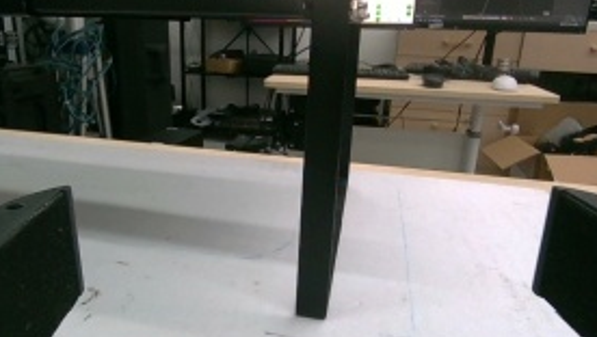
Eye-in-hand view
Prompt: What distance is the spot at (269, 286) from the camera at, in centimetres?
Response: 25.1 centimetres

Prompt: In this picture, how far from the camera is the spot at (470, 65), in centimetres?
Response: 152.4 centimetres

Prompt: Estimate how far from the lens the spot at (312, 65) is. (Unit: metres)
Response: 0.189 metres

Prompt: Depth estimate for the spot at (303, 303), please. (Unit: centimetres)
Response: 22.3 centimetres

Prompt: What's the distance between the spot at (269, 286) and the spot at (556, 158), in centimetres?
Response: 199.3 centimetres

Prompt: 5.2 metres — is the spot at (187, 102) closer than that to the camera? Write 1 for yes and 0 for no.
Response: 1

